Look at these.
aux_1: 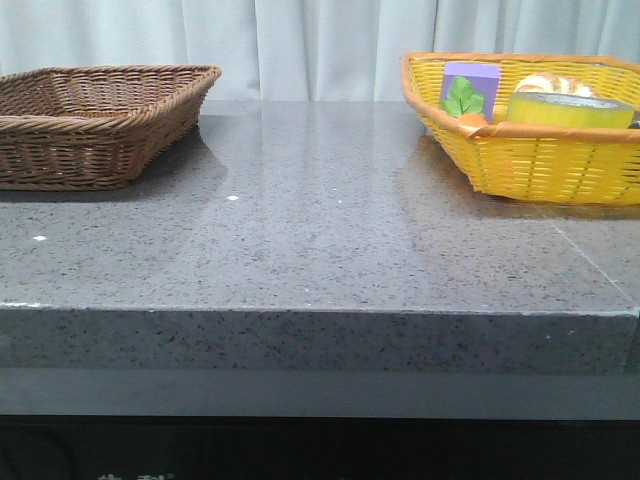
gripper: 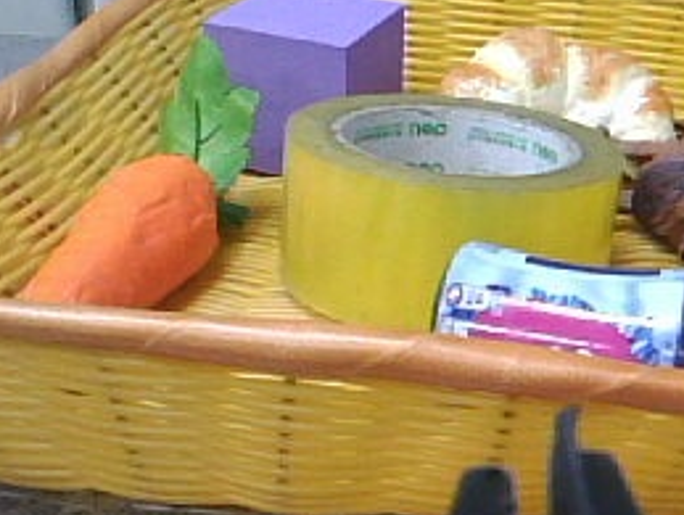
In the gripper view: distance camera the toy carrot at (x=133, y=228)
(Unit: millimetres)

399 millimeters

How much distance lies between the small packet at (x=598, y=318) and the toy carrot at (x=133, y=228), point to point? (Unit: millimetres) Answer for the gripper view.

154 millimeters

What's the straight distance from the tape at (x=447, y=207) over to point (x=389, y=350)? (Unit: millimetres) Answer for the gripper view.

122 millimeters

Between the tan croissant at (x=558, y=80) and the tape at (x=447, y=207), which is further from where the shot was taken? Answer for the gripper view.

the tan croissant

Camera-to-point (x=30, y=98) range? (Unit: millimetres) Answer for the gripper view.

459 millimeters

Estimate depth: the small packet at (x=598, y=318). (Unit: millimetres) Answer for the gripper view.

310 millimeters

